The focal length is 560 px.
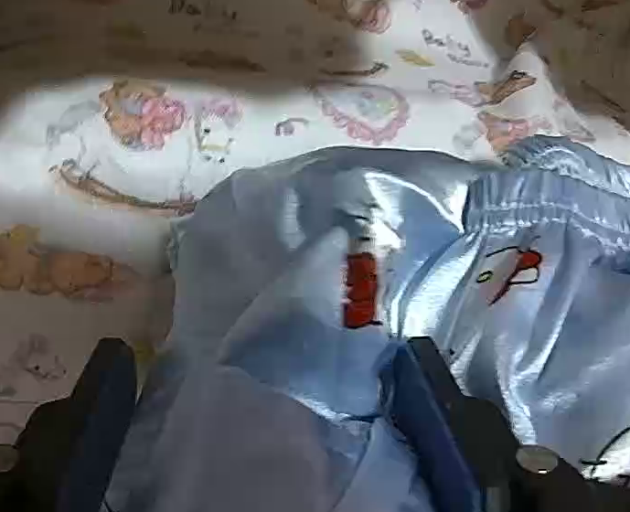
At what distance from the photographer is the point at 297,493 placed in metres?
0.08

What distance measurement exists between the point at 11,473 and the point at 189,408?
0.04 metres

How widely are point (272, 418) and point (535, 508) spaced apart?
1.77 inches

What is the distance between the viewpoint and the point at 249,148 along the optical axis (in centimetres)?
16.0

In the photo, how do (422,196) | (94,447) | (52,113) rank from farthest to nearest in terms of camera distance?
(52,113) → (422,196) → (94,447)

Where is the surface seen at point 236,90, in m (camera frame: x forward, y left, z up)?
(0.166, 0.024, 0.050)

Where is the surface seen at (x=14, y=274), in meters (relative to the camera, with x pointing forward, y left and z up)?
(0.143, 0.085, -0.007)

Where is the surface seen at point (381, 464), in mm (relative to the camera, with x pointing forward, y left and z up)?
(86, -11, -34)

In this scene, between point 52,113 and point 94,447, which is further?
point 52,113

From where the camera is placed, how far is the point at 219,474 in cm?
8.8

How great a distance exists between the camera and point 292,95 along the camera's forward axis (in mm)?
173

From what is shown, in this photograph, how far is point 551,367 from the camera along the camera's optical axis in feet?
0.38

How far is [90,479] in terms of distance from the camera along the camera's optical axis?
0.249 feet

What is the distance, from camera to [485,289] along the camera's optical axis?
118 millimetres

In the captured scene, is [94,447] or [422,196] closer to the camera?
[94,447]

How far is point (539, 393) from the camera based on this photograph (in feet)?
0.38

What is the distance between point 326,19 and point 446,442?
0.21m

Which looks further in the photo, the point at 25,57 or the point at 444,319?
the point at 25,57

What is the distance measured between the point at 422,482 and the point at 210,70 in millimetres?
137

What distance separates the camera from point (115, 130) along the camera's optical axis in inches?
5.55

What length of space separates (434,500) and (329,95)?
13.4 centimetres

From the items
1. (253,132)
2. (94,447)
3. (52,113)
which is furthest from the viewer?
(253,132)
